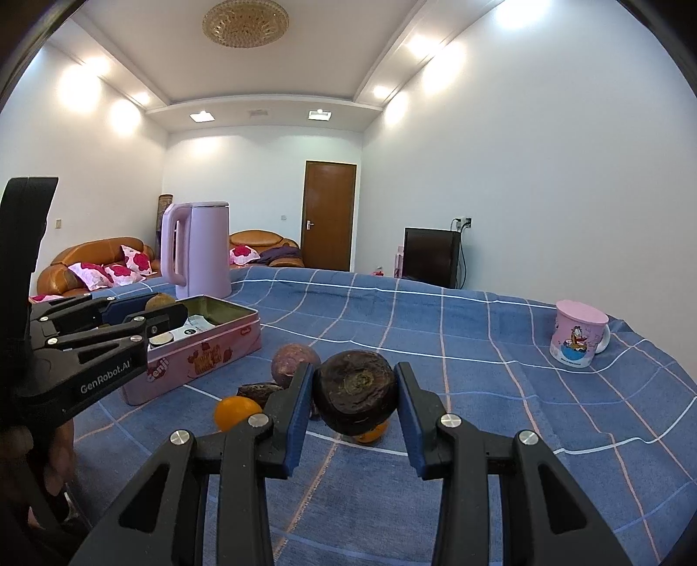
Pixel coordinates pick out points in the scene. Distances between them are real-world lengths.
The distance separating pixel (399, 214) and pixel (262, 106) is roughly 106 inches.
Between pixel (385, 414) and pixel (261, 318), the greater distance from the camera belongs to pixel (261, 318).
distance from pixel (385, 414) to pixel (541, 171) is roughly 57 inches
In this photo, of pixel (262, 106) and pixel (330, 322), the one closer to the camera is pixel (330, 322).
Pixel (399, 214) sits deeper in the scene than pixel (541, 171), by 70 inches.
